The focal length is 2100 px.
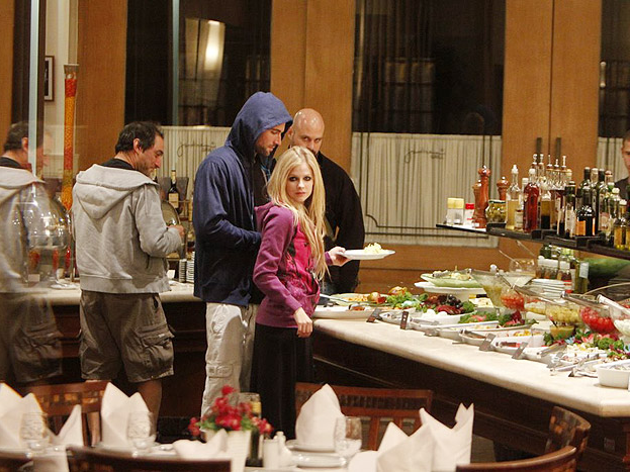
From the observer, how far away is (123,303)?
9715 mm

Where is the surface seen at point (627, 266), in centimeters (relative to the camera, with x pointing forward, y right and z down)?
(965, 144, 14)

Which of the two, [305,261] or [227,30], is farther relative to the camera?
[227,30]

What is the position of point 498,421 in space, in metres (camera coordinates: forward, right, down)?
(7.40, 0.65, 0.66)

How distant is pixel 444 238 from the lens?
14.0 metres

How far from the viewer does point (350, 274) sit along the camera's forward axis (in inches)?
460

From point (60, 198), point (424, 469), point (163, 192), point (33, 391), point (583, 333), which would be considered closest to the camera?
point (424, 469)

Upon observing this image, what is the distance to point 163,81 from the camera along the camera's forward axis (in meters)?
13.8

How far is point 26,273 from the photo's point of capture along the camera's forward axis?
4.70 metres

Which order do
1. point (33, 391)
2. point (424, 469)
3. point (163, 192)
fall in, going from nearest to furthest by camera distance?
point (424, 469), point (33, 391), point (163, 192)

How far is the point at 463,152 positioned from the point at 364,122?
2.28 ft

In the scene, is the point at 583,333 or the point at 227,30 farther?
the point at 227,30

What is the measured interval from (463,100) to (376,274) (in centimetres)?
129

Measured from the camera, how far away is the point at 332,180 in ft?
39.5

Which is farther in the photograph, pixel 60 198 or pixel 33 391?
pixel 60 198

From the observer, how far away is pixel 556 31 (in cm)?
1397

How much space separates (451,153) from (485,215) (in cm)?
423

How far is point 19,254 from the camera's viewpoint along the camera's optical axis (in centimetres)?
459

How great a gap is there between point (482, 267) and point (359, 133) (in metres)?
1.22

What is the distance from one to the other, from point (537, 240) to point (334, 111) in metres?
5.44

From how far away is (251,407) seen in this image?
17.5ft

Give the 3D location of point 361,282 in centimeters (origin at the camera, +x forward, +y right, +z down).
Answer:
(1390, 31, 31)

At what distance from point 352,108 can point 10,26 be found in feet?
34.2
